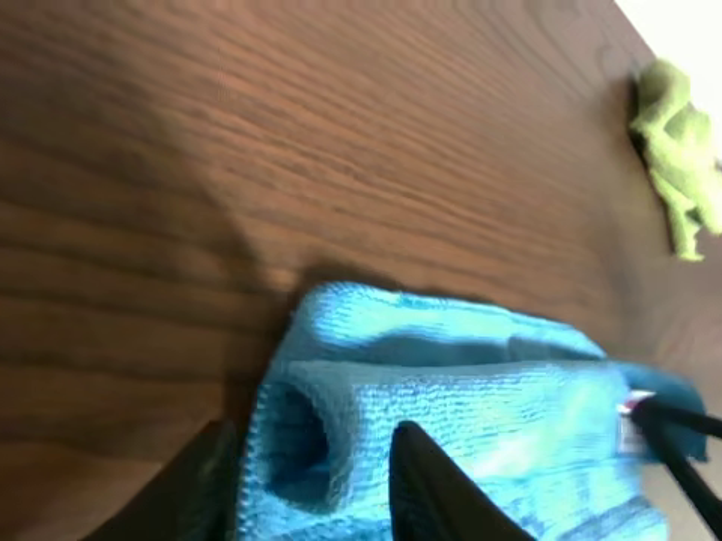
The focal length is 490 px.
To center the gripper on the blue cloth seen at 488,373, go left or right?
right
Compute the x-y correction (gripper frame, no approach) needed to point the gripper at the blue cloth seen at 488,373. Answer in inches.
right by 2.5 in, down by 1.4 in
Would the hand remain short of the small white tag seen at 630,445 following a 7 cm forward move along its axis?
yes
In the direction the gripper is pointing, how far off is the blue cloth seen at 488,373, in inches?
~2.7 in
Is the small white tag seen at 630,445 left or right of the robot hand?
right
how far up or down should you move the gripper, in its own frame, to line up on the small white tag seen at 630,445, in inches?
down by 5.4 in
